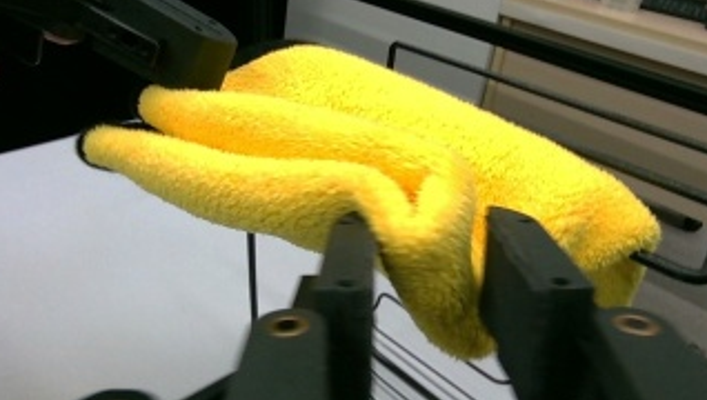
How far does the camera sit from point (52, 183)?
Around 59.3 centimeters.

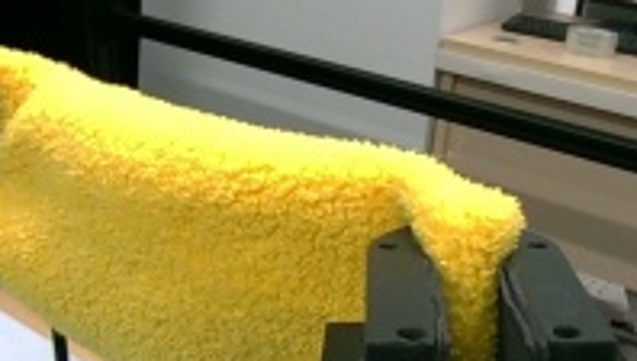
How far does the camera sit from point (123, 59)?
Around 171.5 centimeters.

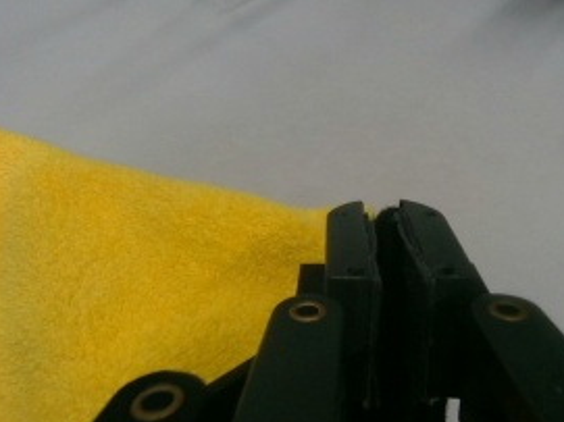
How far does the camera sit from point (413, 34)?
Around 25.1 centimeters.

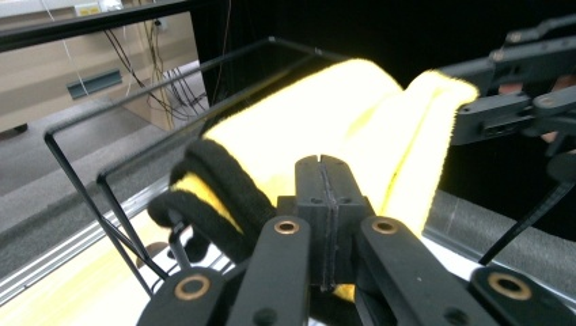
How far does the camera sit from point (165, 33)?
Around 133.7 centimeters.

